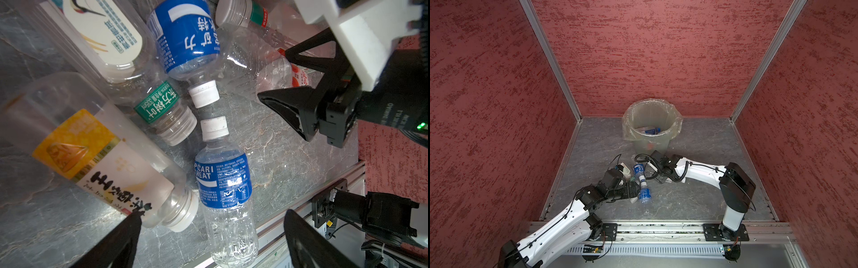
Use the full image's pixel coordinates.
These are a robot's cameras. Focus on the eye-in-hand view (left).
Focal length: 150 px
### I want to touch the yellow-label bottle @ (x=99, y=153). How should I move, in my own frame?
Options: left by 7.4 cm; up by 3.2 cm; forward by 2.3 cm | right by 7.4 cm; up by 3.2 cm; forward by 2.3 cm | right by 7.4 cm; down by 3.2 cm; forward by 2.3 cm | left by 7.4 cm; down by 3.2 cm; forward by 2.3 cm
left by 7.4 cm; up by 3.2 cm; forward by 2.3 cm

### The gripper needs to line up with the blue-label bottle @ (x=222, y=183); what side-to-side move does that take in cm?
Right by 1.2 cm

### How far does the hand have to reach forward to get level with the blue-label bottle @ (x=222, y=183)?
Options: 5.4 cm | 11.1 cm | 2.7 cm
5.4 cm

